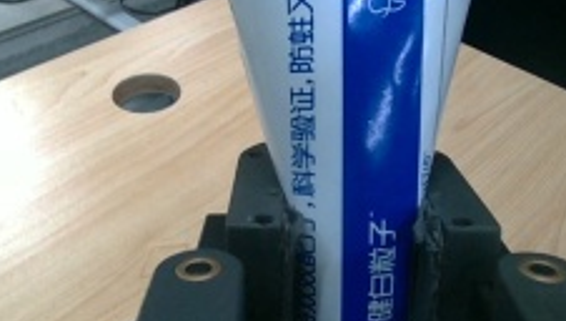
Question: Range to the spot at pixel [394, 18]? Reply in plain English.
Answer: The camera sees the spot at pixel [394, 18] at a depth of 0.080 metres.

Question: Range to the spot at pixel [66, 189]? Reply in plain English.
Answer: The camera sees the spot at pixel [66, 189] at a depth of 0.330 metres.

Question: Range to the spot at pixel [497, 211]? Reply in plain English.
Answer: The camera sees the spot at pixel [497, 211] at a depth of 0.333 metres.

